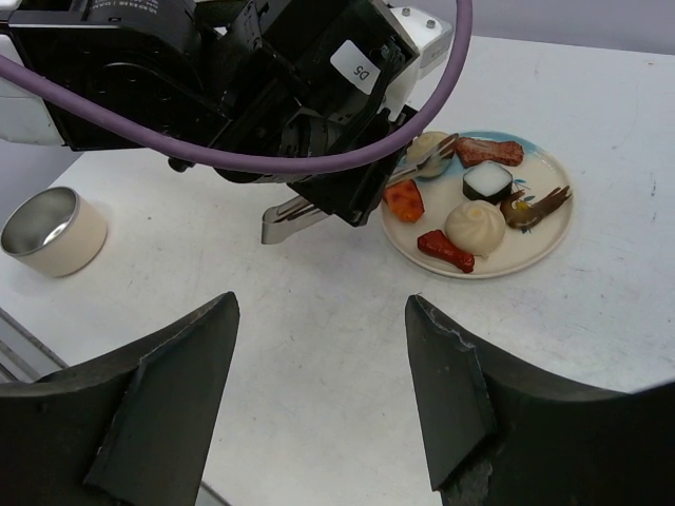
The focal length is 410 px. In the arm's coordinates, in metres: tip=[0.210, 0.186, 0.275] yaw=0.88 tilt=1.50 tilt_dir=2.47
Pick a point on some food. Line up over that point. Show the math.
Food: at (477, 226)
Spot straight below the gripper: (404, 446)
Offset right in the image ≈ 0.094 m
Offset up in the image ≈ 0.189 m
Image right, in the arm's axes = (cos(yaw), sin(yaw)) = (cos(0.88), sin(0.88)) = (0.637, 0.771)
Image up, in the arm's axes = (-sin(yaw), cos(yaw)) = (-0.771, 0.637)
Move = offset right × image right + offset up × image up = 0.094 × (0.637, 0.771) + 0.189 × (-0.771, 0.637) = (-0.086, 0.193) m
Target = tip + move = (0.210, 0.186) + (-0.086, 0.193) = (0.124, 0.379) m
Length of the move = √((-0.086)² + 0.193²) = 0.211 m
Already lined up (within 0.02 m)? 0.211 ≥ 0.02, so no
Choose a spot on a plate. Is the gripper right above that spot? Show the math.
Plate: at (540, 173)
Spot straight below the gripper: (404, 446)
Offset right in the image ≈ 0.181 m
Offset up in the image ≈ 0.278 m
Image right, in the arm's axes = (cos(yaw), sin(yaw)) = (cos(0.88), sin(0.88)) = (0.637, 0.771)
Image up, in the arm's axes = (-sin(yaw), cos(yaw)) = (-0.771, 0.637)
Move = offset right × image right + offset up × image up = 0.181 × (0.637, 0.771) + 0.278 × (-0.771, 0.637) = (-0.099, 0.317) m
Target = tip + move = (0.210, 0.186) + (-0.099, 0.317) = (0.111, 0.503) m
Length of the move = √((-0.099)² + 0.317²) = 0.332 m
Lined up (within 0.02 m)? 0.332 ≥ 0.02, so no
